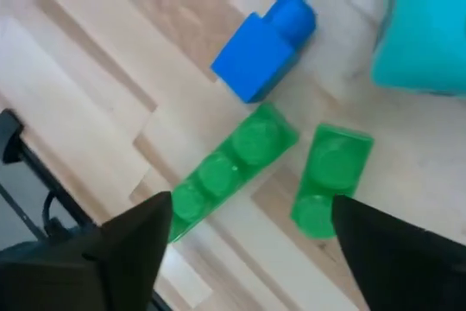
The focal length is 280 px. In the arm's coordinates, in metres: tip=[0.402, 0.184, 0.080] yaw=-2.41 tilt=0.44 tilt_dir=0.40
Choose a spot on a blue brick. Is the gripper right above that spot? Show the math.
Blue brick: at (262, 47)
Spot straight below the gripper: (295, 158)
Offset right in the image: about -0.014 m
Offset up in the image: about 0.067 m
Image right, in the arm's axes = (cos(yaw), sin(yaw)) = (cos(-2.41), sin(-2.41)) = (-0.744, -0.668)
Image up, in the arm's axes = (-sin(yaw), cos(yaw)) = (0.668, -0.744)
Move = offset right * image right + offset up * image up = -0.014 * (-0.744, -0.668) + 0.067 * (0.668, -0.744) = (0.055, -0.040) m
Target = tip + move = (0.402, 0.184) + (0.055, -0.040) = (0.457, 0.144) m
Length of the move = sqrt(0.055^2 + (-0.040)^2) = 0.068 m
Lined up (within 0.02 m)? 0.068 >= 0.02, so no
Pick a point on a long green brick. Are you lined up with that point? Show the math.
Long green brick: at (226, 174)
Spot straight below the gripper: (295, 158)
Offset right in the image: about -0.033 m
Offset up in the image: about -0.004 m
Image right, in the arm's axes = (cos(yaw), sin(yaw)) = (cos(-2.41), sin(-2.41)) = (-0.744, -0.668)
Image up, in the arm's axes = (-sin(yaw), cos(yaw)) = (0.668, -0.744)
Move = offset right * image right + offset up * image up = -0.033 * (-0.744, -0.668) + (-0.004) * (0.668, -0.744) = (0.022, 0.025) m
Target = tip + move = (0.402, 0.184) + (0.022, 0.025) = (0.424, 0.209) m
Length of the move = sqrt(0.022^2 + 0.025^2) = 0.033 m
Lined up (within 0.02 m)? 0.033 >= 0.02, so no
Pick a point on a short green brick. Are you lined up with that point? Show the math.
Short green brick: at (330, 176)
Spot straight below the gripper: (295, 158)
Offset right in the image: about 0.025 m
Offset up in the image: about 0.001 m
Image right, in the arm's axes = (cos(yaw), sin(yaw)) = (cos(-2.41), sin(-2.41)) = (-0.744, -0.668)
Image up, in the arm's axes = (-sin(yaw), cos(yaw)) = (0.668, -0.744)
Move = offset right * image right + offset up * image up = 0.025 * (-0.744, -0.668) + 0.001 * (0.668, -0.744) = (-0.018, -0.017) m
Target = tip + move = (0.402, 0.184) + (-0.018, -0.017) = (0.384, 0.167) m
Length of the move = sqrt((-0.018)^2 + (-0.017)^2) = 0.025 m
Lined up (within 0.02 m)? 0.025 >= 0.02, so no
